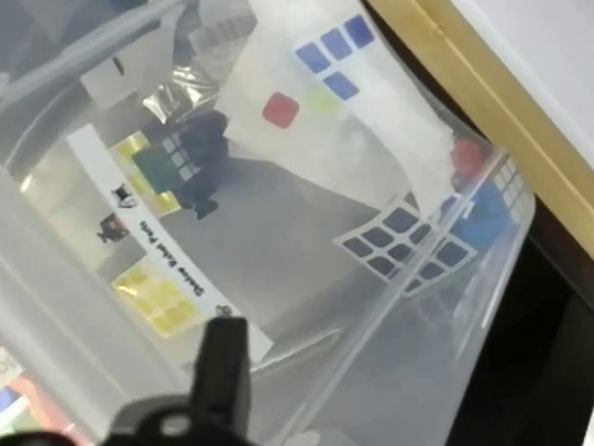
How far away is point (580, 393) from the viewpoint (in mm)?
402

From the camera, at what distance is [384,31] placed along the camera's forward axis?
0.450m

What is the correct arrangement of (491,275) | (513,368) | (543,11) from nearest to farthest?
(491,275)
(513,368)
(543,11)

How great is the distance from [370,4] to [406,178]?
0.124 meters

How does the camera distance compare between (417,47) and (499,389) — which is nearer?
(499,389)

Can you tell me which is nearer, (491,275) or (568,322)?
(491,275)

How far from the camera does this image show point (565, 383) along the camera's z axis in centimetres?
40.0

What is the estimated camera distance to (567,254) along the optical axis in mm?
451

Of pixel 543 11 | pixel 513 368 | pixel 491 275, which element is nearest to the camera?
pixel 491 275

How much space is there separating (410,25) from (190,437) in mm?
372

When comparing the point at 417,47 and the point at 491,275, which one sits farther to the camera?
the point at 417,47

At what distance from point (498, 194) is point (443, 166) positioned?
30 millimetres

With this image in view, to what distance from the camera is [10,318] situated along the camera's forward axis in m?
0.184

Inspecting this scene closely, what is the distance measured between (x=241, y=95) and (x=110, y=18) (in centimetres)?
7.3

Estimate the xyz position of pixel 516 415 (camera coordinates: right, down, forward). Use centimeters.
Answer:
(10.5, 9.2, 38.0)

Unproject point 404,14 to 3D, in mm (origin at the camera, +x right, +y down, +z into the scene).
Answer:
(59, -114, 448)

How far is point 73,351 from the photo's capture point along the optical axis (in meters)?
0.190

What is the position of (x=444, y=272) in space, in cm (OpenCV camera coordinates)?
(6.6, 2.2, 35.5)

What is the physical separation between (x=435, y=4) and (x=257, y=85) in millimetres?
148

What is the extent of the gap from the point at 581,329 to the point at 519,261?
0.161ft

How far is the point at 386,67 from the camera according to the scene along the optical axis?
16.20 inches

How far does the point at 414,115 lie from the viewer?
1.329 feet

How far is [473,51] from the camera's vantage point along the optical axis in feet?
1.511
